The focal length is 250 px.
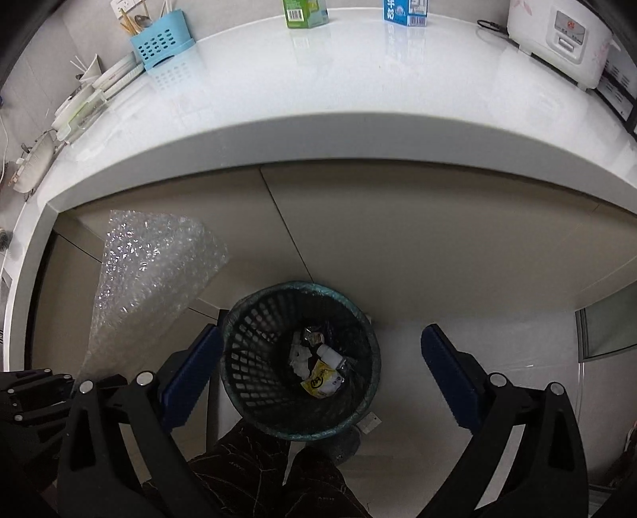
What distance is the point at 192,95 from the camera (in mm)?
171

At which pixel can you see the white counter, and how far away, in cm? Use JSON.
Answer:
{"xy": [339, 92], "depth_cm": 13.1}

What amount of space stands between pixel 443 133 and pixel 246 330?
1.469 feet

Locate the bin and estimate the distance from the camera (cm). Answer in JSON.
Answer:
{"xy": [254, 358], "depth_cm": 47.5}

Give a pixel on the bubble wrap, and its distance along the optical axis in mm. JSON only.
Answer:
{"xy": [147, 279], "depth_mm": 150}

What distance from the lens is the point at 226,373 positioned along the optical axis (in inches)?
14.90

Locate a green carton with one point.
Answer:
(304,14)

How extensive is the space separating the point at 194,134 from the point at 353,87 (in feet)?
0.368

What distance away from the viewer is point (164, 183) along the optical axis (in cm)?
21.1

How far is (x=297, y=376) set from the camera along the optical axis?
564mm

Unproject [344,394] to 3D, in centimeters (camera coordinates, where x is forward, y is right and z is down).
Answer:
(44.8, 4.0, 27.4)

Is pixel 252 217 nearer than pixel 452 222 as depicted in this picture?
No

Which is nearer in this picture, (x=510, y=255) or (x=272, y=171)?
(x=272, y=171)

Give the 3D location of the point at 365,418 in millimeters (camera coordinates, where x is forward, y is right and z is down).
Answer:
(732, 146, 565)

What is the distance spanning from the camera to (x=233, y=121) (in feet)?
0.433

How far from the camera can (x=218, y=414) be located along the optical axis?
79.2cm

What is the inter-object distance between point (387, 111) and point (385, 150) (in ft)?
0.095

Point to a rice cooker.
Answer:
(557,40)

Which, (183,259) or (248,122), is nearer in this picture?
(248,122)

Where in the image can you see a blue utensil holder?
[161, 43]

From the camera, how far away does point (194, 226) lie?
0.180 metres

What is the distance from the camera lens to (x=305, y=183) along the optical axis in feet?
0.688

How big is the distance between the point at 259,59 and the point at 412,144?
0.636 feet
